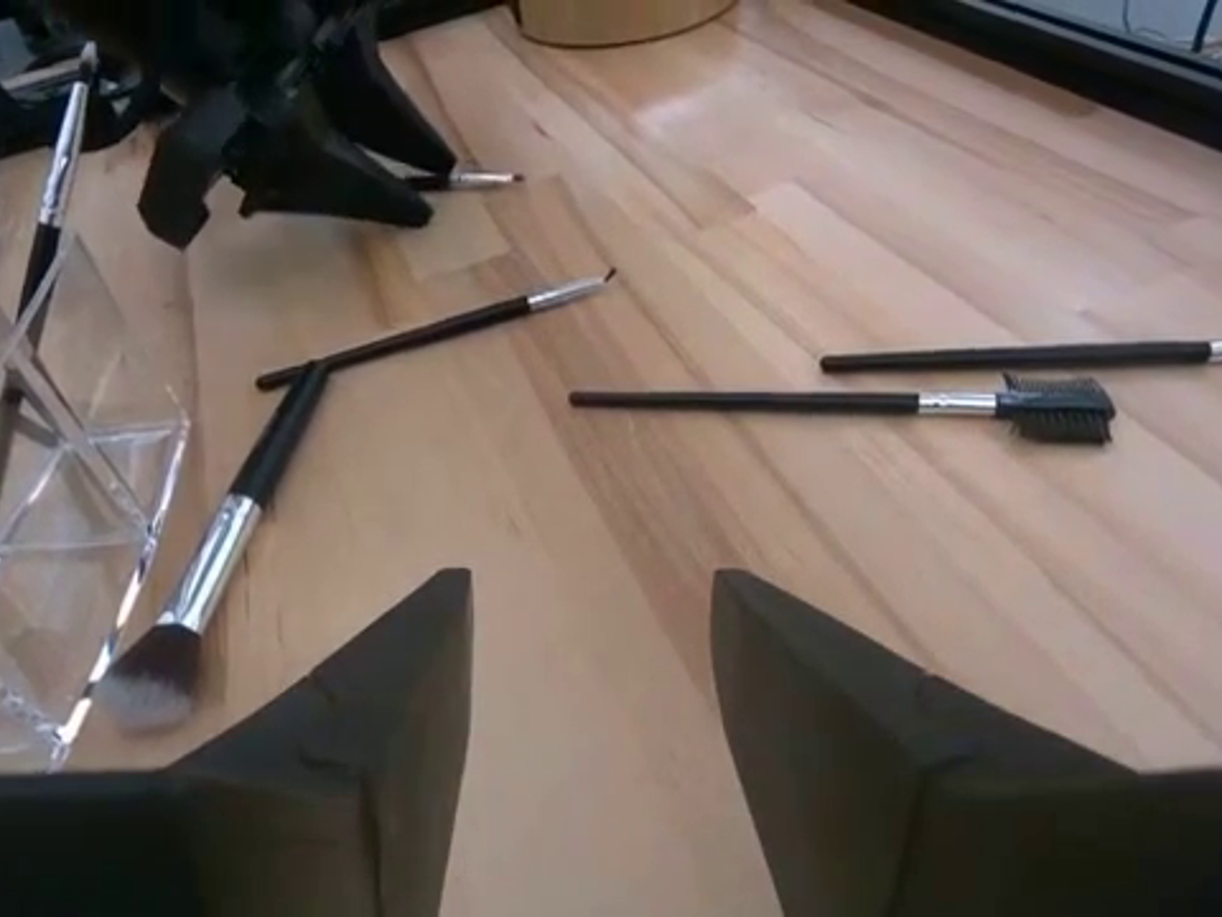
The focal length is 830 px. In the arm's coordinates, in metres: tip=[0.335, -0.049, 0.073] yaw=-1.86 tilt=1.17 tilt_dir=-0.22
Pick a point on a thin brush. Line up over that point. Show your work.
Thin brush: at (439, 334)
Going straight down, the gripper lands at: (648, 857)
Offset right in the picture ≈ -0.056 m
Offset up in the picture ≈ 0.187 m
Picture right, in the arm's axes = (cos(yaw), sin(yaw)) = (cos(-1.86), sin(-1.86)) = (-0.285, -0.958)
Picture up, in the arm's axes = (-sin(yaw), cos(yaw)) = (0.958, -0.285)
Move = offset right × picture right + offset up × picture up = -0.056 × (-0.285, -0.958) + 0.187 × (0.958, -0.285) = (0.195, 0.000) m
Target = tip + move = (0.335, -0.049) + (0.195, 0.000) = (0.530, -0.049) m
Length of the move = √(0.195² + 0.000²) = 0.195 m
Lined up already (within 0.02 m)? 0.195 ≥ 0.02, so no
